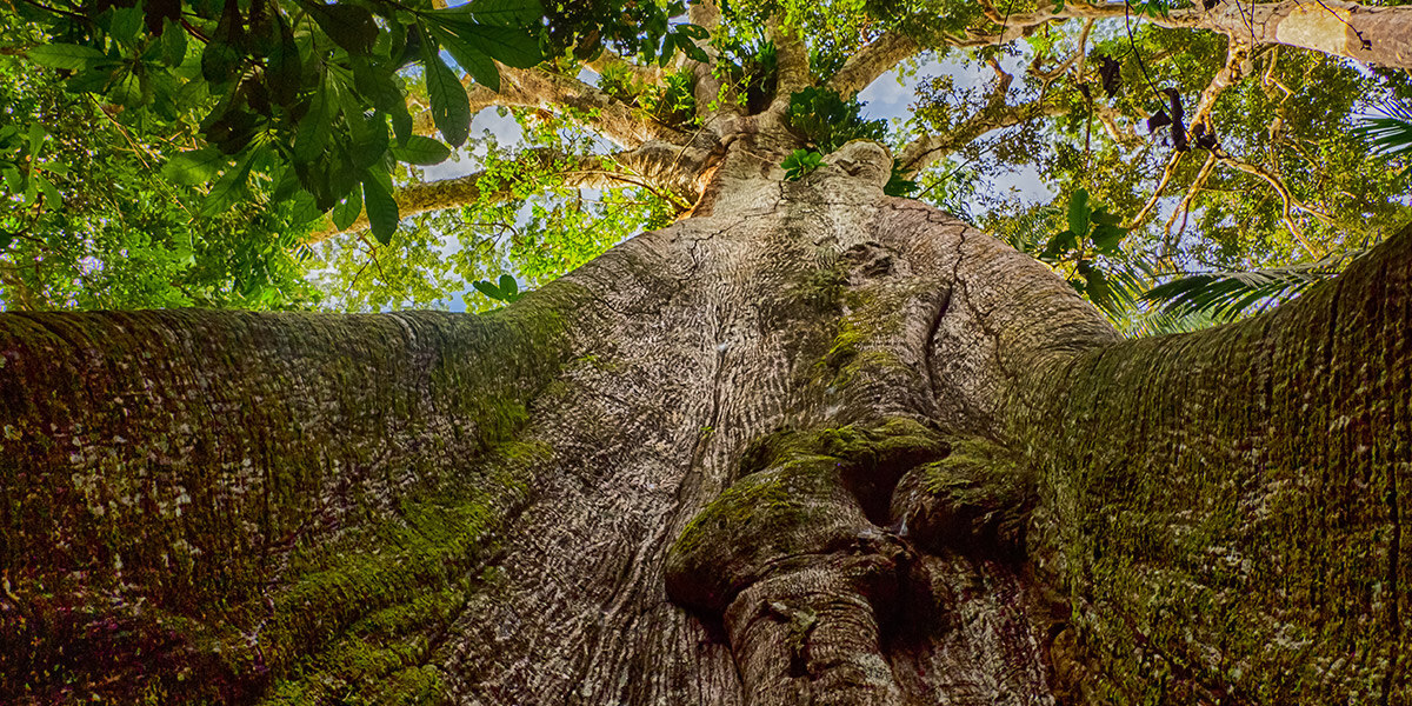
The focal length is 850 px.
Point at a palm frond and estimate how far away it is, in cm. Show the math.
Pixel: (1244, 287)
Endpoints: (1143, 298), (1360, 253)
Span in the image = √((1360 − 1143)² + (298 − 253)²) = 222 px
Physical span ≈ 104.5 cm
Distance from the camera = focal length × physical span ÷ span in the image = 850 × 104.5 ÷ 222 = 400.1 cm
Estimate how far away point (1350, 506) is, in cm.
171.0
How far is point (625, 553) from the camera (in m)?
2.69
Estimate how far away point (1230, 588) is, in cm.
185.9
